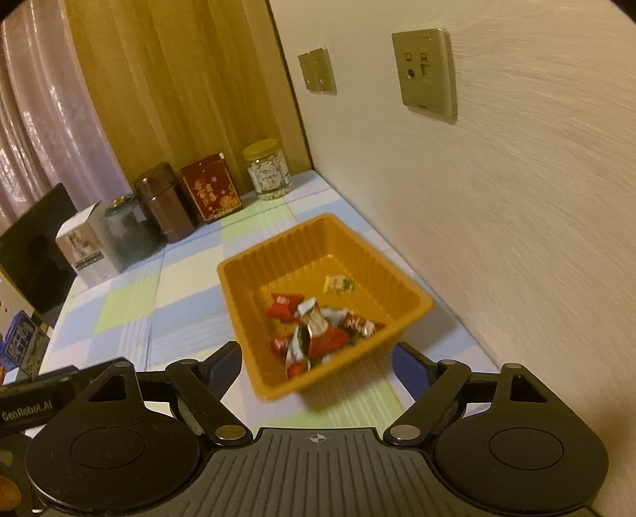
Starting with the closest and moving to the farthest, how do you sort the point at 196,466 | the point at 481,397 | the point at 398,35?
the point at 196,466
the point at 481,397
the point at 398,35

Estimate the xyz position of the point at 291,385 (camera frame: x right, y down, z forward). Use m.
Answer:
(-0.022, 0.107, 0.279)

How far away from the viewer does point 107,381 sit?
2.74 inches

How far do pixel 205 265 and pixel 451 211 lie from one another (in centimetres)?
49.3

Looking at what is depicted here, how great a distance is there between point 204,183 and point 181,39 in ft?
1.299

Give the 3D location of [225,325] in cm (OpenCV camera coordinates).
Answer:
(-14.2, 7.8, 45.7)

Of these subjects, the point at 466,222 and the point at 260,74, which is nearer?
the point at 466,222

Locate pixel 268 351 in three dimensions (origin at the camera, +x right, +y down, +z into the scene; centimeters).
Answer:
(-5.9, 9.6, 37.1)

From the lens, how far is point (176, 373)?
0.082 metres

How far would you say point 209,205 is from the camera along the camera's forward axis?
2.306ft

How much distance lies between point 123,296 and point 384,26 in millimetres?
720

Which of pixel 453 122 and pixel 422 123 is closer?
pixel 453 122

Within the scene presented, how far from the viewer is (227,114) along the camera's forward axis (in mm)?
667

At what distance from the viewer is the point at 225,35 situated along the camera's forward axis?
21.03 inches

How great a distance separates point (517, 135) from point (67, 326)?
0.923m

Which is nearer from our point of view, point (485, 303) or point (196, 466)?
point (196, 466)

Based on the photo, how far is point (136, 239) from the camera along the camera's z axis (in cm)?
67.3

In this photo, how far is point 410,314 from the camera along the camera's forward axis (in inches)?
12.02

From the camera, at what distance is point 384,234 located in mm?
515

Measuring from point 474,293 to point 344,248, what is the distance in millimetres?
216

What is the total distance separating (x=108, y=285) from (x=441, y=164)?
79.6cm

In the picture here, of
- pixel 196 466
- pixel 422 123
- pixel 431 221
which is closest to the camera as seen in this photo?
pixel 196 466

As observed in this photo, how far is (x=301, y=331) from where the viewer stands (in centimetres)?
35.9
